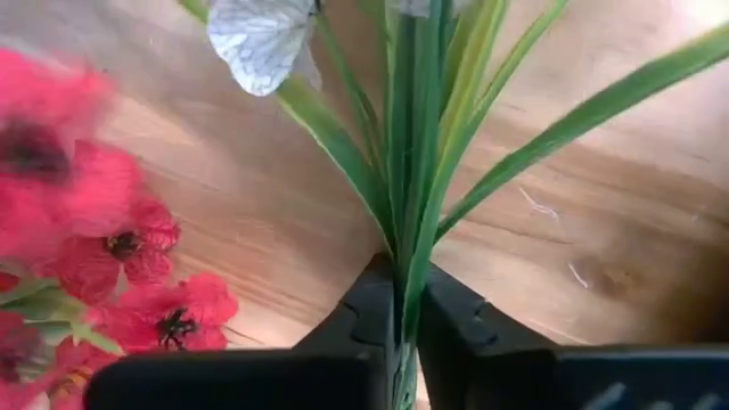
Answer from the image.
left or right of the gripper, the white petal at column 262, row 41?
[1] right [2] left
2
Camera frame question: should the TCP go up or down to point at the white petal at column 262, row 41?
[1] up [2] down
1
